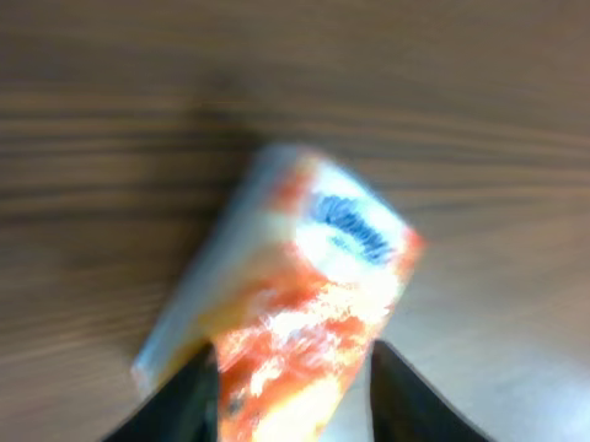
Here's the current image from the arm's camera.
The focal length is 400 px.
pixel <570, 340> distance to camera: 25.1 centimetres
can see the small orange box: yes
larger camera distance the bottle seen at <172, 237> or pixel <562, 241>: not in frame
